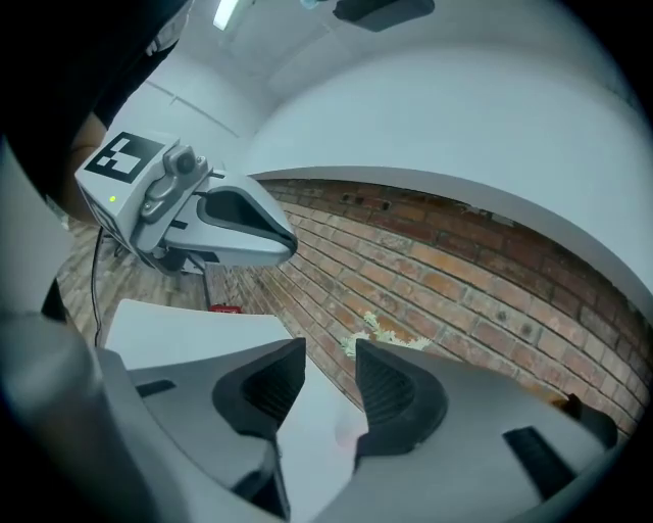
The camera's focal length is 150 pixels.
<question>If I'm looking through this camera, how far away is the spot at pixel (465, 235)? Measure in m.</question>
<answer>0.33 meters</answer>
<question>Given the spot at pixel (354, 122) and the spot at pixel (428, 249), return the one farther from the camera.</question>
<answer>the spot at pixel (354, 122)</answer>
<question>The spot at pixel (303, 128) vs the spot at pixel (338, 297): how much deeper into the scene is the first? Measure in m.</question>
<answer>0.29 meters</answer>
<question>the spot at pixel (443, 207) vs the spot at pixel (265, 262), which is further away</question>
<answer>the spot at pixel (443, 207)</answer>
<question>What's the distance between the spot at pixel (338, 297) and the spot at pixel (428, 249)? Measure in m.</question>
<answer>0.32 meters</answer>
